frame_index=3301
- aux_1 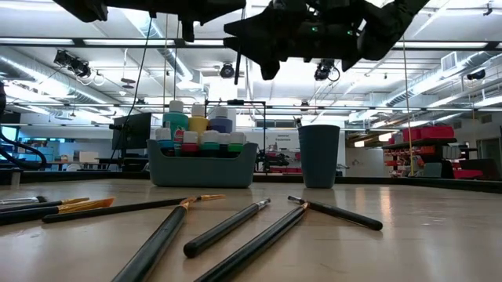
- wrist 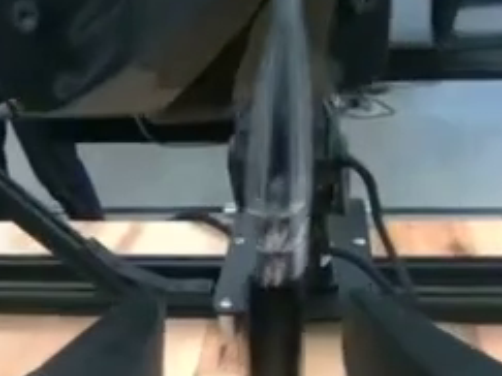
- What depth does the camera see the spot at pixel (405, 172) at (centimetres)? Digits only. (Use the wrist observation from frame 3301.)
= 302.9
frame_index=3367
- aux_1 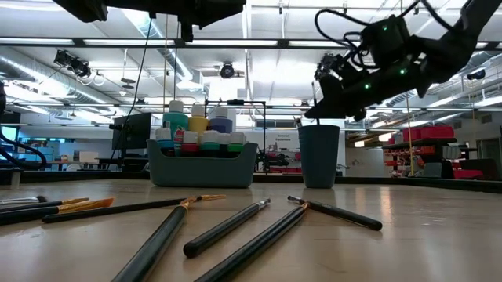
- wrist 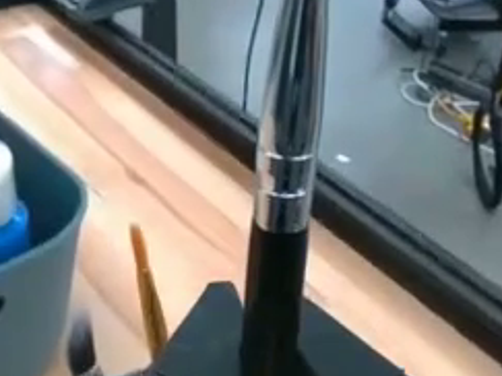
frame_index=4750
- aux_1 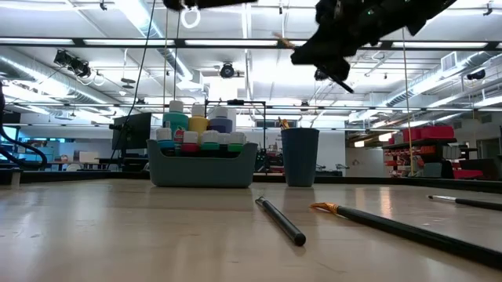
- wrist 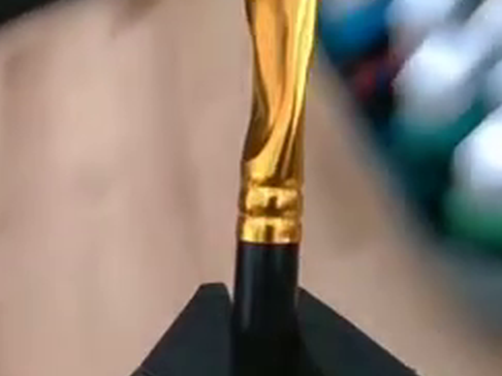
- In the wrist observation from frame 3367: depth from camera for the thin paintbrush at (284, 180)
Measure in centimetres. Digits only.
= 8.1
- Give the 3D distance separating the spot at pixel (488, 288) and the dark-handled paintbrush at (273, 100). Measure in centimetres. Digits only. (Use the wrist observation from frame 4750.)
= 17.7
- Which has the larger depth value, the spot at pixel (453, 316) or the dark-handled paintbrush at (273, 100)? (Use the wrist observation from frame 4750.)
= spot at pixel (453, 316)
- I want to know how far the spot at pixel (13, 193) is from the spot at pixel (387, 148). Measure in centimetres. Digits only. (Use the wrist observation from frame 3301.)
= 293.9
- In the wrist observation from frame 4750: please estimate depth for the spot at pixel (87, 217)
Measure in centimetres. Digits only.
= 41.0
